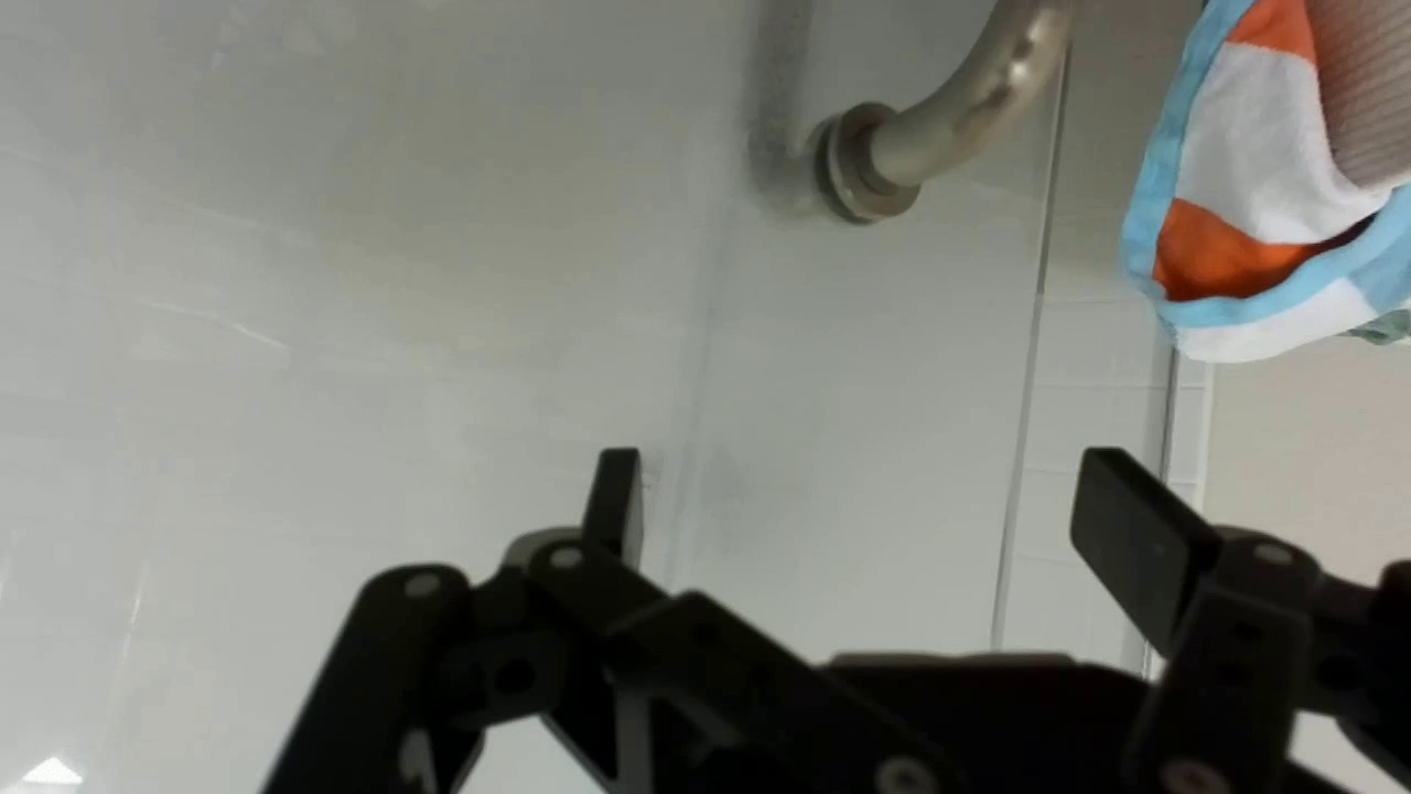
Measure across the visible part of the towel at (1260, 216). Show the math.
Real size: about 17.8 cm
Edges: (1179, 68), (1326, 337)
Apparent size = sqrt((1326 - 1179)^2 + (337 - 68)^2) = 307 px
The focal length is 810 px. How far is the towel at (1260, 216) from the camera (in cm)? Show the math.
Depth = focal length * real size / apparent size = 810 * 17.8 / 307 = 47.0 cm
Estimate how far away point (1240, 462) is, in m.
0.865
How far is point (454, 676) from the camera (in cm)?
10.5
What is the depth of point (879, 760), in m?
0.071
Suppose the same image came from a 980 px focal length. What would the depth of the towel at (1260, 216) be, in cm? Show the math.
Depth = focal length * real size / apparent size = 980 * 17.8 / 307 = 56.8 cm
